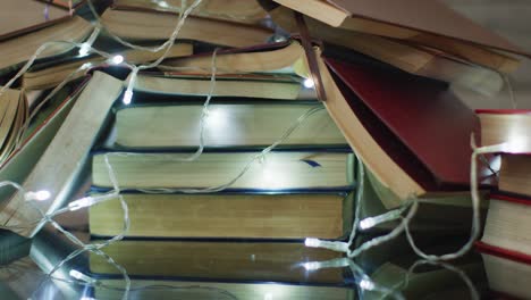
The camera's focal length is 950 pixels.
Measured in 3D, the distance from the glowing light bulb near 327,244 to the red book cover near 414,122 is 12 centimeters.
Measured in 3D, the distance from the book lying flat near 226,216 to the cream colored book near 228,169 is 4 centimeters.
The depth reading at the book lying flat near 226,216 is 75 centimeters.
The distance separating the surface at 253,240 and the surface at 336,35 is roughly 17 centimeters.
